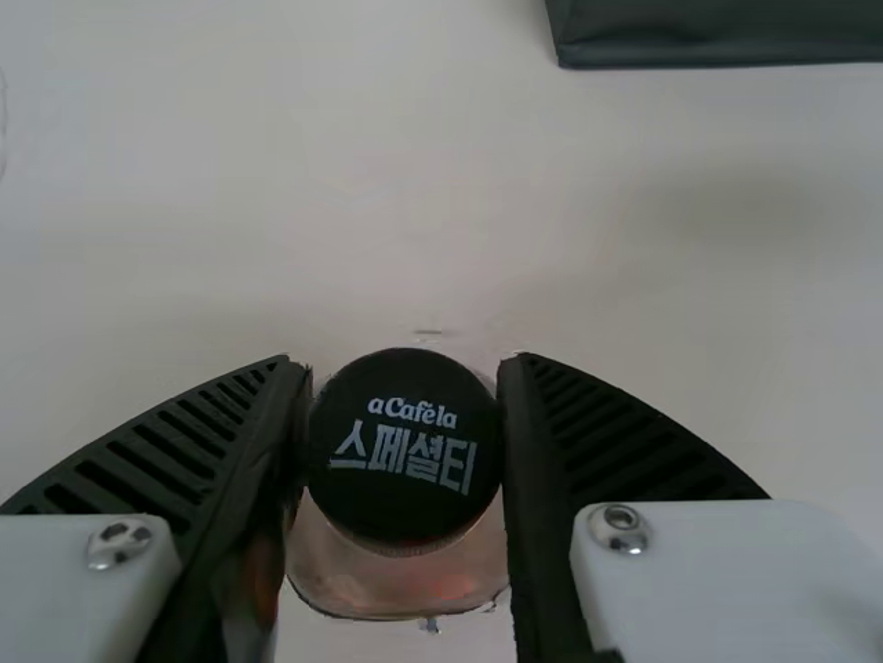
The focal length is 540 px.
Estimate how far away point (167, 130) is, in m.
0.33
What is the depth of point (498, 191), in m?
0.33
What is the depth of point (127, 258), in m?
0.29
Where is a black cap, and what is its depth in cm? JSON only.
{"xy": [406, 448], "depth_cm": 10.4}
